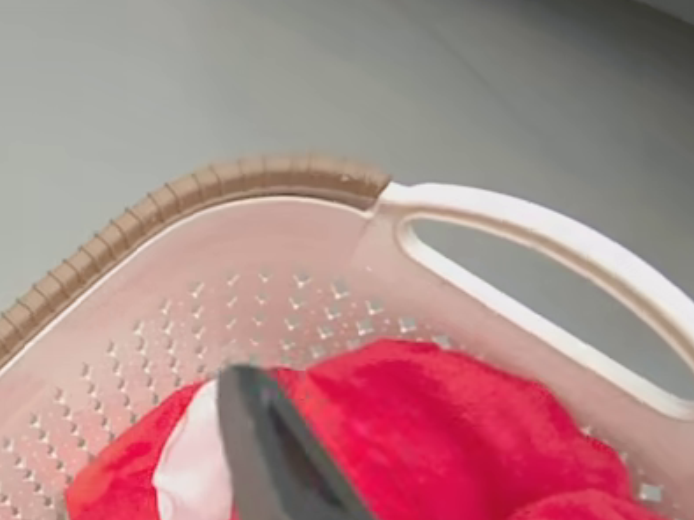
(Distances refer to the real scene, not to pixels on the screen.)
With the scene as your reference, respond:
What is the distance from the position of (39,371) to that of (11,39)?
0.986 ft

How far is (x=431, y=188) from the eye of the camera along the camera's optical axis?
0.883ft

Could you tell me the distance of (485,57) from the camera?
0.513 m

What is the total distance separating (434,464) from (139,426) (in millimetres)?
117

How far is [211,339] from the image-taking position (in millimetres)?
326

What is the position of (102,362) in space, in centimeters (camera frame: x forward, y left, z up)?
(28.8, 8.2, -3.5)

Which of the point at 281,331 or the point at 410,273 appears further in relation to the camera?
the point at 281,331

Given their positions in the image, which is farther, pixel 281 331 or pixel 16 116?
pixel 16 116

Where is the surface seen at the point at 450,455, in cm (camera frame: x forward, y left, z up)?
(28.3, -3.1, -6.1)

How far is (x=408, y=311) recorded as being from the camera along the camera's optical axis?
0.981 ft

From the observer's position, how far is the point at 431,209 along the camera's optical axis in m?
0.267

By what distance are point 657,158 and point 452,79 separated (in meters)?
0.107

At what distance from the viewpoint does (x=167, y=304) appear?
296 millimetres

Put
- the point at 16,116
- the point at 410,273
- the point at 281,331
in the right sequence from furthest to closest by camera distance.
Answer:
the point at 16,116, the point at 281,331, the point at 410,273

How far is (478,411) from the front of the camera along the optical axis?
283 mm

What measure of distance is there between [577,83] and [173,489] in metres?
0.318

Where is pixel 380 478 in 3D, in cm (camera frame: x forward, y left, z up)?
(27.7, -1.0, -6.8)

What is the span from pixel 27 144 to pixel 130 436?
20.1 centimetres

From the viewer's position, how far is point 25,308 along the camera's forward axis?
0.239 m

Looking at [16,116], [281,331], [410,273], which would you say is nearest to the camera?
[410,273]

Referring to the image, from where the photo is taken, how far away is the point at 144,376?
12.44 inches

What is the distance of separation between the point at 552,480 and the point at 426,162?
23.0 centimetres
